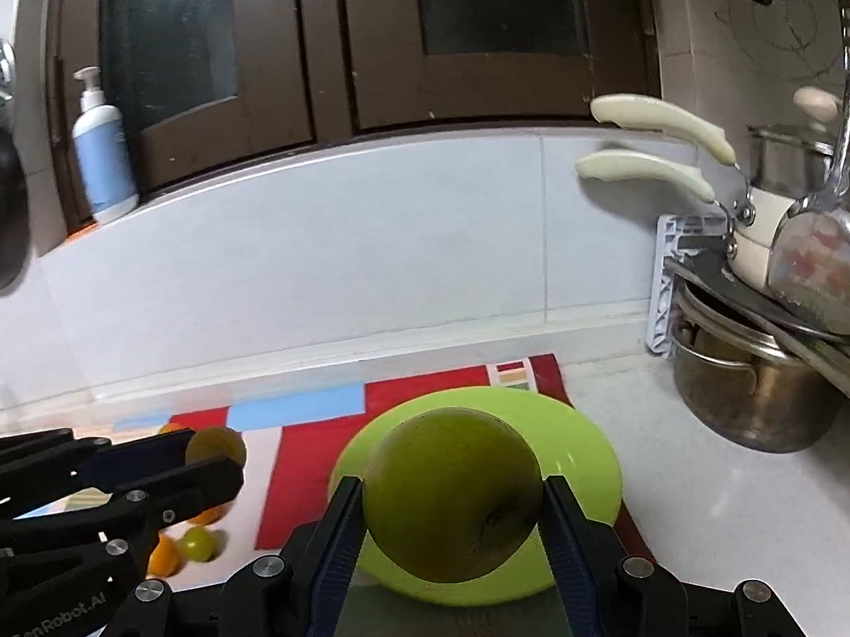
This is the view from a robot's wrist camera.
Quick one: is the big green fruit @ <451, 486> closer to the lens than the bare lime-green plate @ <569, 445>, or farther? closer
With the wrist camera held in place, toward which side should the bare lime-green plate @ <569, 445> be moved to centre it horizontally in the image? left
Would the gripper, opening to 22 mm, be wide enough for the big green fruit @ <451, 486>? Write 1 for yes and 0 for no. 0
